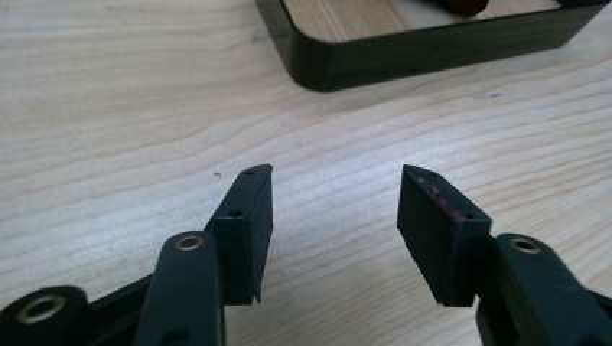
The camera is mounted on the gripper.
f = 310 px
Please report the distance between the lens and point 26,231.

About 11 centimeters from the camera.

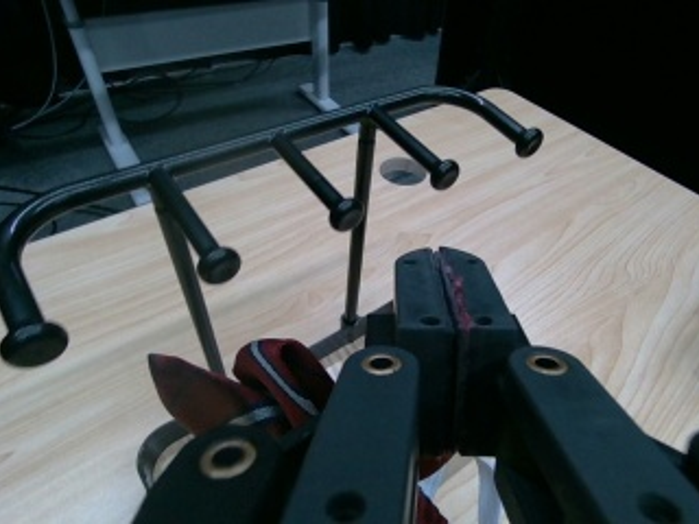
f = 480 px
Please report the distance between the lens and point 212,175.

About 151 centimeters from the camera.

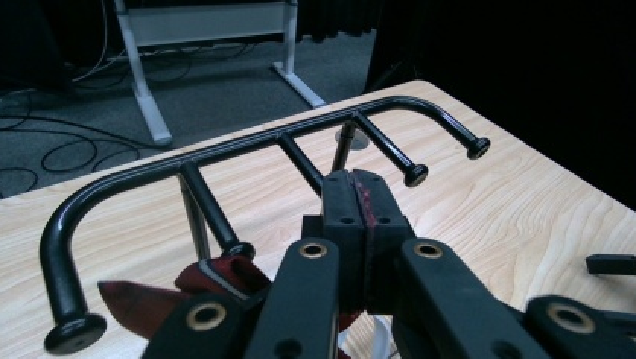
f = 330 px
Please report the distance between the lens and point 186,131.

About 141 centimeters from the camera.

